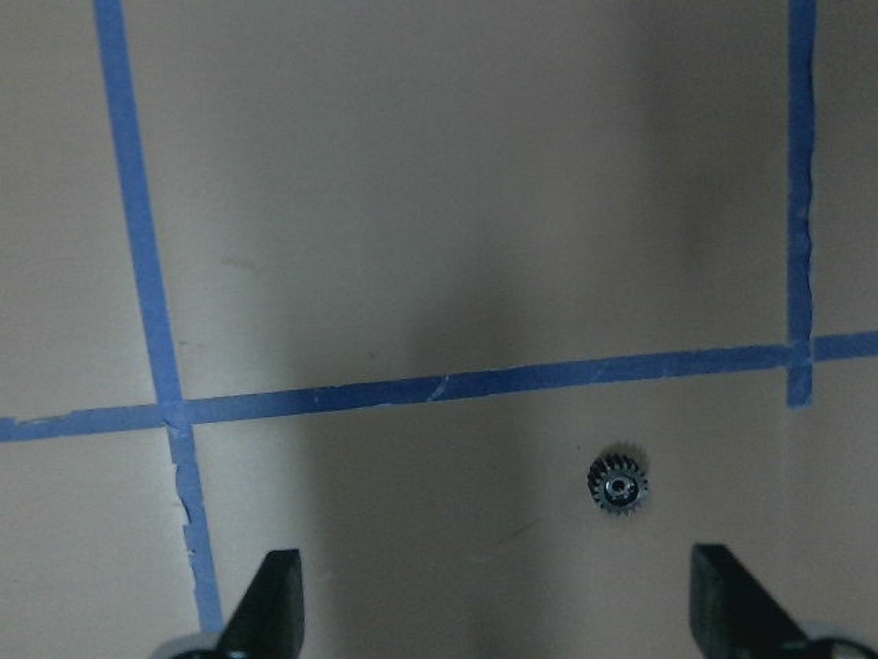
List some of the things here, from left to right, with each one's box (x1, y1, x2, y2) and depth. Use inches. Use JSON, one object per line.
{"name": "blue tape", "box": [0, 405, 163, 442], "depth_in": 9.8}
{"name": "blue tape", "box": [93, 0, 222, 630], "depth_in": 9.3}
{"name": "blue tape", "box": [185, 346, 790, 424], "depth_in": 9.7}
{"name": "black gear", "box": [587, 453, 649, 515], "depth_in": 9.9}
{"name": "blue tape", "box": [787, 0, 816, 408], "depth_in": 9.7}
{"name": "blue tape", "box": [814, 331, 878, 362], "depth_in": 9.6}

